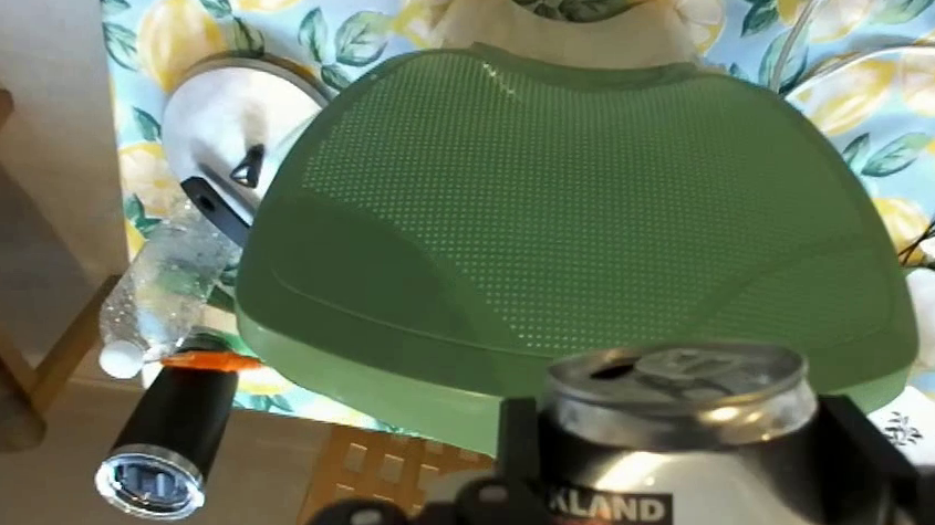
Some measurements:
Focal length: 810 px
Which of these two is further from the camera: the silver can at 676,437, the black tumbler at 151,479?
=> the black tumbler
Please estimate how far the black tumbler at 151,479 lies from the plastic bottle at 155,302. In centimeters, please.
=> ~18.1 centimeters
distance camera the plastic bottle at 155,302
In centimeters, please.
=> ~65.0 centimeters
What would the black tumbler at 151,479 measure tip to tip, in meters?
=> ~0.146 meters
